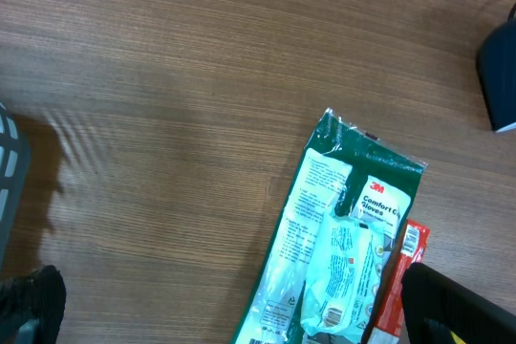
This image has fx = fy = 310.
Question: If this picture were rotated 90 degrees counterclockwise, which of the green package at pixel (355, 176) or the white-and-red packet at pixel (394, 318) would be further left?
Answer: The green package

Question: Would a sideways shift to the camera's right take the gripper away from or toward the white-and-red packet at pixel (394, 318)?
Answer: Toward

Question: If horizontal pixel positions are counted from the image's left edge, is the green package at pixel (355, 176)'s value larger or smaller than the gripper's?
Answer: Larger

Question: If the photo were flipped upside down, which of the white-and-red packet at pixel (394, 318) or the green package at pixel (355, 176) would end up nearer the bottom edge?
Answer: The green package

Question: A time-of-flight sensor at the camera times light round trips. Which gives the longer round trip: the green package at pixel (355, 176) or the white-and-red packet at pixel (394, 318)?
Answer: The green package

Question: Swinging the camera to the left, is the green package at pixel (355, 176) lost from view earlier or later than the middle of the current shot?
Answer: Earlier

